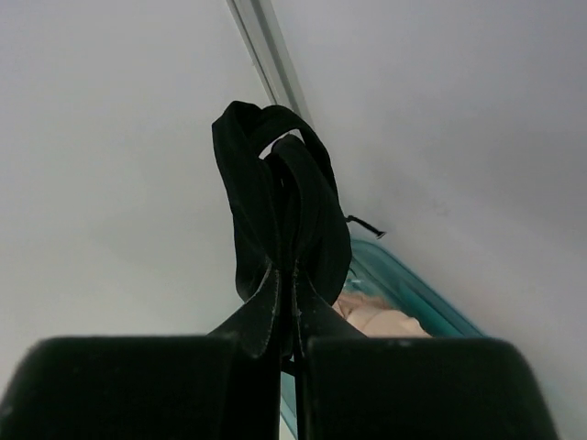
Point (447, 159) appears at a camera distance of 10.5in.
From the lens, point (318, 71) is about 13.3in away.
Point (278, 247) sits 5.4in from the camera.
